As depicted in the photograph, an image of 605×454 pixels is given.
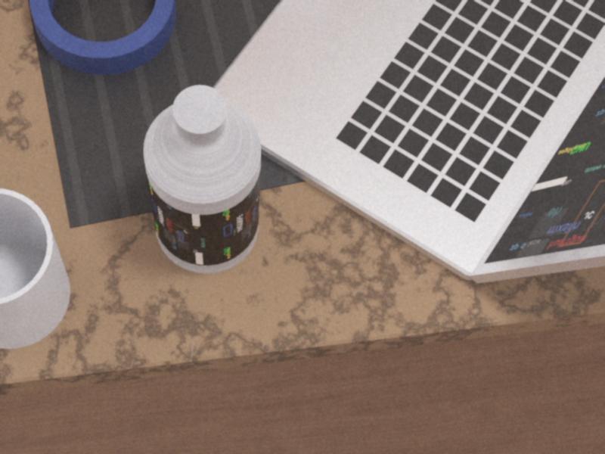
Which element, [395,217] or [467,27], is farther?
[467,27]

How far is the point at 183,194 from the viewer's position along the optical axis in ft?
2.490

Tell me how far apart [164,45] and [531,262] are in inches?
12.25

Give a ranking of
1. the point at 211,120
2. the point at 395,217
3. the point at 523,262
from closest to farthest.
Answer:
the point at 211,120 < the point at 523,262 < the point at 395,217

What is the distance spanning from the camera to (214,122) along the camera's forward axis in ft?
2.373

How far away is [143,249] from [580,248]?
0.955 feet

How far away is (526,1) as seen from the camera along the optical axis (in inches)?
37.30

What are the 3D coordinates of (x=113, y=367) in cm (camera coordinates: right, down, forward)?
(-12.2, 9.0, 84.5)

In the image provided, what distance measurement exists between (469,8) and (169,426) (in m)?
0.807

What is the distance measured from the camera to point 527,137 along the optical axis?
0.906 metres

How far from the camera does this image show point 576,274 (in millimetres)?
883

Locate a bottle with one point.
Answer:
(204, 181)

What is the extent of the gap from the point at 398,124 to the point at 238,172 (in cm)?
18.2

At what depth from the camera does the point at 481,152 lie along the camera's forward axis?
0.899 metres

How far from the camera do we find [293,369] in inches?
63.73

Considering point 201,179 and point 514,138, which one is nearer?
point 201,179

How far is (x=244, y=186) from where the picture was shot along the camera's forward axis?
76.6 centimetres

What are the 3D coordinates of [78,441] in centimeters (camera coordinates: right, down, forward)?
(-26.9, 25.7, 157.4)
